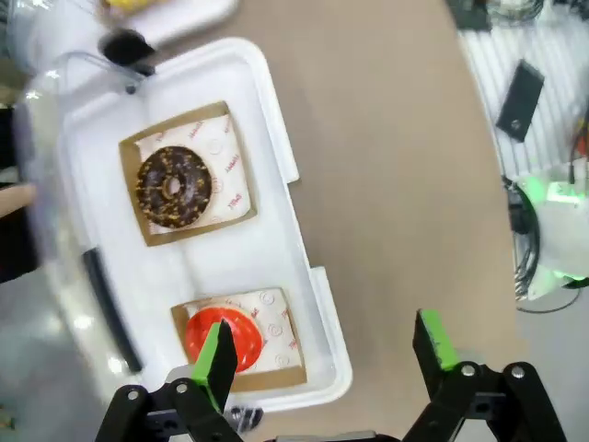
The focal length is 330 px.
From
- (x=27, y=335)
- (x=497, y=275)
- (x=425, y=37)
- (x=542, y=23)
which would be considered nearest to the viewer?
(x=425, y=37)

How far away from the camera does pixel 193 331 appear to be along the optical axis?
0.374 metres

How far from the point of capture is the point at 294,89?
36.2cm

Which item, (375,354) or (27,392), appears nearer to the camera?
(375,354)

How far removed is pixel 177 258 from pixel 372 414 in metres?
0.350

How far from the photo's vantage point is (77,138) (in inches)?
14.55

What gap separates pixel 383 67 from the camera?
1.152ft

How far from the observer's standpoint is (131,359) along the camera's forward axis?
201 mm

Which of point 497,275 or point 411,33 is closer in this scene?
point 411,33

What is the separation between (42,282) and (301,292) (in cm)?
175.8

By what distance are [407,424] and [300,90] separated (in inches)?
19.36

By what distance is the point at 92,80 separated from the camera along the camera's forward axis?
35.2 centimetres

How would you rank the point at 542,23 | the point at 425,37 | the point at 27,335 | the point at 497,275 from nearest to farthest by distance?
1. the point at 425,37
2. the point at 497,275
3. the point at 542,23
4. the point at 27,335

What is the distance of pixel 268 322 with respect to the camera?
392 millimetres

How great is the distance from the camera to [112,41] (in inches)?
11.75

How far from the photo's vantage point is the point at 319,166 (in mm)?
372

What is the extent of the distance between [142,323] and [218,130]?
0.274 m

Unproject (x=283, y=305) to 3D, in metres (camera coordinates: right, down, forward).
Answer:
(-0.011, 0.093, 0.381)

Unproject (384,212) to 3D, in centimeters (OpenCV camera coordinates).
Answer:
(10.5, -1.5, 37.5)

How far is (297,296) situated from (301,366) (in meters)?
0.092

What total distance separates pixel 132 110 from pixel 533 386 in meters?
0.436

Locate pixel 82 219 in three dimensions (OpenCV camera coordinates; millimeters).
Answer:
(-283, -8, 386)

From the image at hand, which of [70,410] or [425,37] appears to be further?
[70,410]
